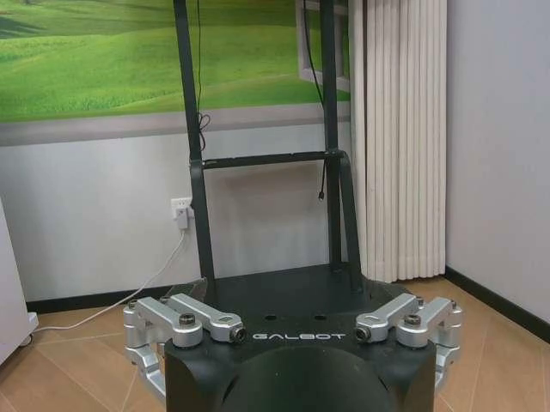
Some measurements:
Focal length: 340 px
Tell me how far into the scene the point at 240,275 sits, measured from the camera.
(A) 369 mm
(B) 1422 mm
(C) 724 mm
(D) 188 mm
B
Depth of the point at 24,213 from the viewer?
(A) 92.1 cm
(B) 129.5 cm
B
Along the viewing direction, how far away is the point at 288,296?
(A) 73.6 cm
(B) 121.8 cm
B
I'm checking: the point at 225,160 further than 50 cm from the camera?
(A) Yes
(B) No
A
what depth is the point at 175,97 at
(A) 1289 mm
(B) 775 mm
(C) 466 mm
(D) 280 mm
A
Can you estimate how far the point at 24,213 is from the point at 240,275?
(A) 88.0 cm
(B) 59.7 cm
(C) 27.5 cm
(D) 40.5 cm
A
